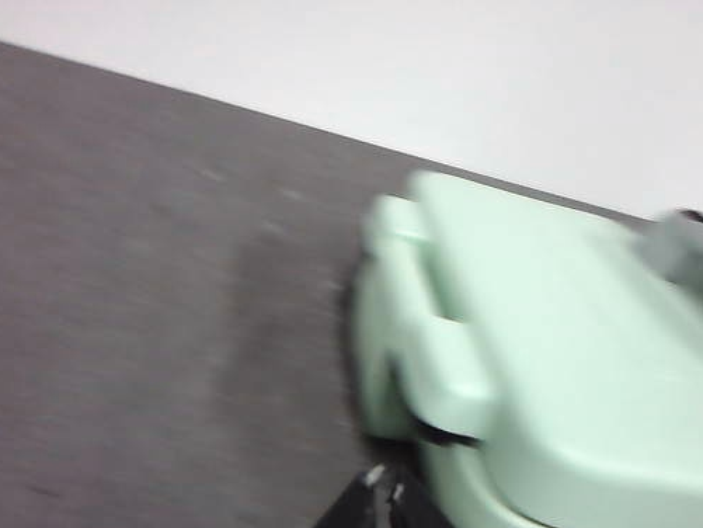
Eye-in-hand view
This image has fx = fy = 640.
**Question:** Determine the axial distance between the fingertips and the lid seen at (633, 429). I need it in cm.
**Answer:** approx. 9.8 cm

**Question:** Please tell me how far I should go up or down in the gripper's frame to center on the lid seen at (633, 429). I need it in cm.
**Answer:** down by 4.0 cm

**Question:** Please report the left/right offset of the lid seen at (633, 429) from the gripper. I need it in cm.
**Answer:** right by 8.8 cm

